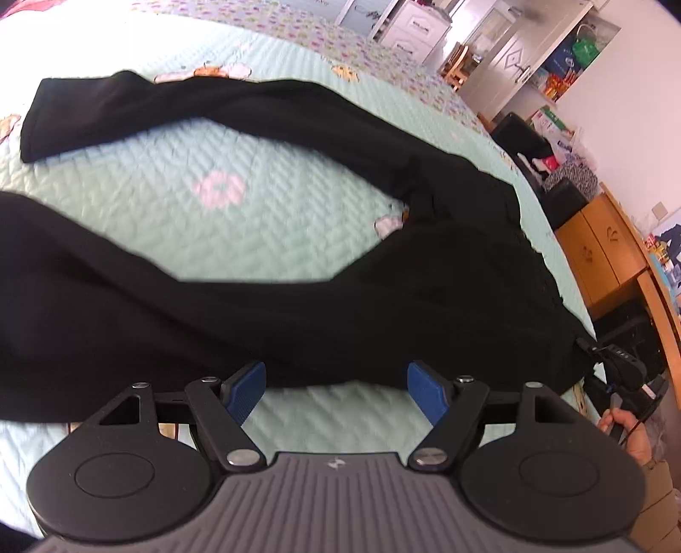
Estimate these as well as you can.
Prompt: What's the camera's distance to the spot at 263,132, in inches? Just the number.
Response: 13.1

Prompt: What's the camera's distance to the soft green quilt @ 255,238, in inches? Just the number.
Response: 10.2

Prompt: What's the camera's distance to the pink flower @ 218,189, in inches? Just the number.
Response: 10.6

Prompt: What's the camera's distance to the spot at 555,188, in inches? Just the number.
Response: 42.2

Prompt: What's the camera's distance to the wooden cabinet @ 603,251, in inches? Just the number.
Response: 37.0

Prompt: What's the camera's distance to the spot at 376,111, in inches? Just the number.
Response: 21.2

